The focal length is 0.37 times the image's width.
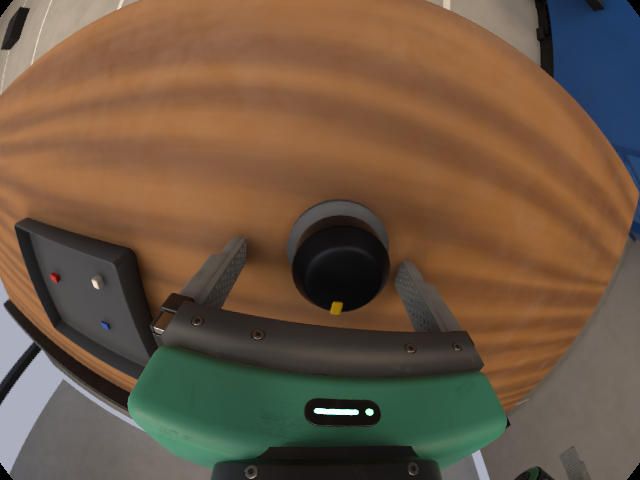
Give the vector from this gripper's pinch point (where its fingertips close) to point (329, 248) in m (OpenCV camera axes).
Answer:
(0.002, -0.011, -0.051)

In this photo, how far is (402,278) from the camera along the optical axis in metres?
0.16

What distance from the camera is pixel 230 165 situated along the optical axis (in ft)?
0.45

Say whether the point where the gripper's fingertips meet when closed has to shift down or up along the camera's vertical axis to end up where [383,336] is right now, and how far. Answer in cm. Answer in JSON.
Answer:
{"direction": "down", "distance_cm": 1.8}

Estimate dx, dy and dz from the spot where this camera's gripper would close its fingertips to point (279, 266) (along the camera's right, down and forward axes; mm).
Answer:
(-32, 3, 2)

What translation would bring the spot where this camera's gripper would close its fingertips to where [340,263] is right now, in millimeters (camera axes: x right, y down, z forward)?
(7, -4, -49)

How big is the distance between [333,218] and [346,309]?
5.2cm

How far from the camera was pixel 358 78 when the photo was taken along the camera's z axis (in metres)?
0.12

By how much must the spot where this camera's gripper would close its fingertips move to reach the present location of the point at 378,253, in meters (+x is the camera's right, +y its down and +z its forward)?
(0.027, -0.009, -0.046)

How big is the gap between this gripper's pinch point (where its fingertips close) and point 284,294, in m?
0.04

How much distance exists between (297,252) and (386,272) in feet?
0.16

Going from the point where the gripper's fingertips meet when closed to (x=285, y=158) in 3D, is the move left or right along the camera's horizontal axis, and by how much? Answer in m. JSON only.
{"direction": "left", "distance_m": 0.024}

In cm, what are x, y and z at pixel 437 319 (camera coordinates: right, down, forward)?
(6.0, 4.1, 10.5)

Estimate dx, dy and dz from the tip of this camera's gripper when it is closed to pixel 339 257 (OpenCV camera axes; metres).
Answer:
(0.007, -0.007, -0.050)

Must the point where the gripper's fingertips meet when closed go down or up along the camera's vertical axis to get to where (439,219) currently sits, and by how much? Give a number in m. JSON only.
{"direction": "up", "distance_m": 0.030}

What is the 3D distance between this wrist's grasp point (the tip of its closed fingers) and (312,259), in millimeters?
49

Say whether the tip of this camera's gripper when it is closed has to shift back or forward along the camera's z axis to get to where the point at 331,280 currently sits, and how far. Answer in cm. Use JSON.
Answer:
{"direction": "back", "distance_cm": 4.5}

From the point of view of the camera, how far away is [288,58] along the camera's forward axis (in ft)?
0.36

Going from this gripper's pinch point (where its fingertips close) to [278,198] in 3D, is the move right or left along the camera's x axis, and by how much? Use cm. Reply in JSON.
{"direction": "left", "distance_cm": 2.9}

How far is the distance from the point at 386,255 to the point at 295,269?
0.163 ft
